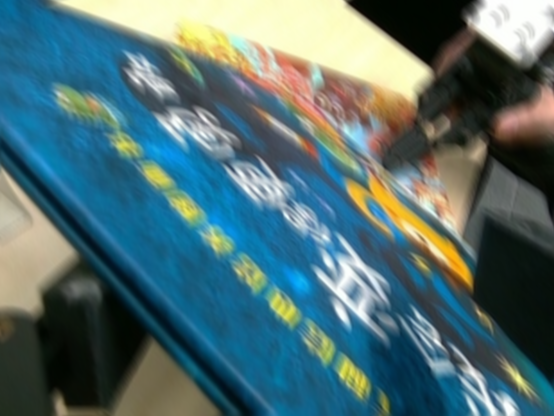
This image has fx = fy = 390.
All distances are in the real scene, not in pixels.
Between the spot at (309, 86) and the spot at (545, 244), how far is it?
316 mm
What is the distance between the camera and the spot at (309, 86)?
366 mm
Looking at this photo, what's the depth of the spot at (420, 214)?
282 mm
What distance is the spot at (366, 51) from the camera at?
511 mm
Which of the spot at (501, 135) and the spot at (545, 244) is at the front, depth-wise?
the spot at (545, 244)
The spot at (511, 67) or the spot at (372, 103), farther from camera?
the spot at (372, 103)
